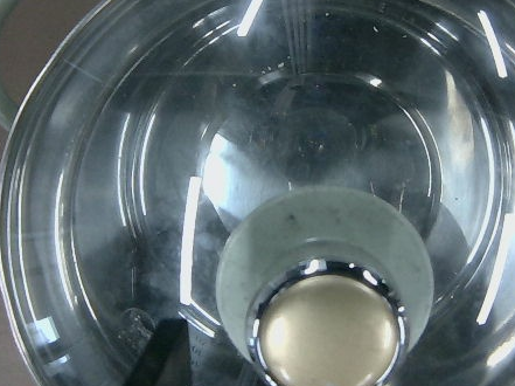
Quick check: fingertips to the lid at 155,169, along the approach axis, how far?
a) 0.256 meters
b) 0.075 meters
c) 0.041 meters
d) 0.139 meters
b
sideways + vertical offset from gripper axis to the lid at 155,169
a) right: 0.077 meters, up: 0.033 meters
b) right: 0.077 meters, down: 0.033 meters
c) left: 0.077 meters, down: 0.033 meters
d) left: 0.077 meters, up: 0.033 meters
d
